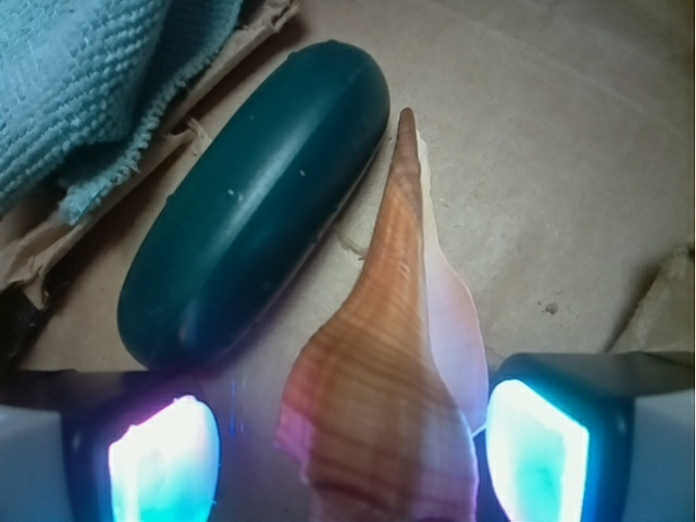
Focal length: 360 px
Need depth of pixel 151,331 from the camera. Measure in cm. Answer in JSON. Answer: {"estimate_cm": 6.3}
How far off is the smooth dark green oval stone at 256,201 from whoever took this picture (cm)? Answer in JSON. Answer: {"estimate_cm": 6.1}
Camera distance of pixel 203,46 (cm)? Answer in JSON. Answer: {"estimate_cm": 7.6}
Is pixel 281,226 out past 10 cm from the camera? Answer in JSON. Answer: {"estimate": false}
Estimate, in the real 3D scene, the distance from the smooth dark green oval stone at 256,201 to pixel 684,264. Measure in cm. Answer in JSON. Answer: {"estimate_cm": 8.3}
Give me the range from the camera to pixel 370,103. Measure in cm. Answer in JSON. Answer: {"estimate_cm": 7.0}
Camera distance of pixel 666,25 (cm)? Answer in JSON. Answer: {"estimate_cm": 6.6}
